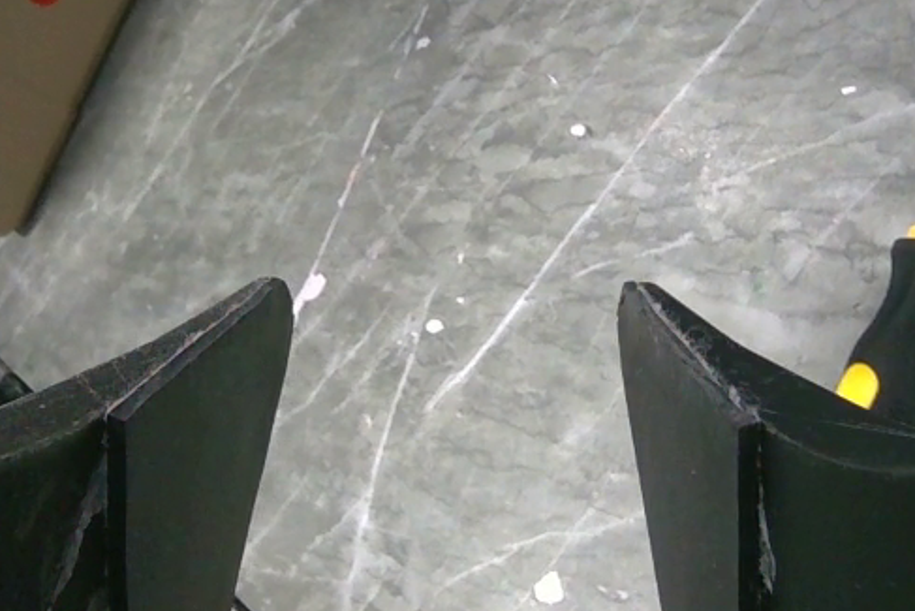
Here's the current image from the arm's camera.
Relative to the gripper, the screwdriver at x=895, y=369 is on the right.
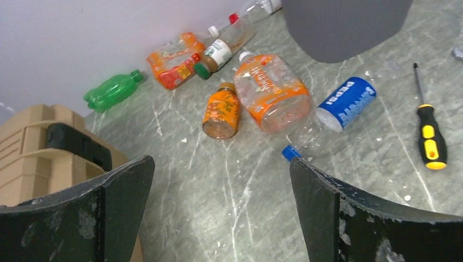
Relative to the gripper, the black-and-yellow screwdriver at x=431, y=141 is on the right.
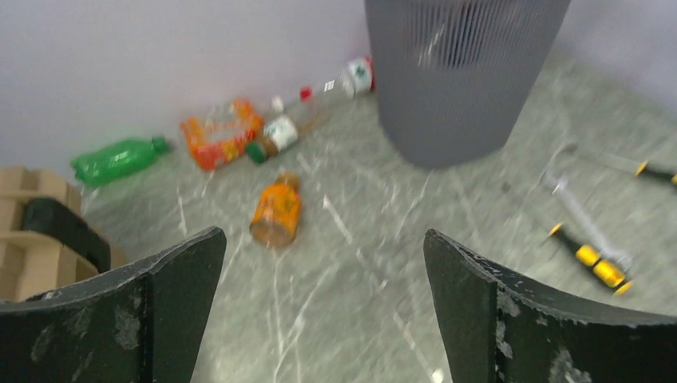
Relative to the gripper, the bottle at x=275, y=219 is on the left.
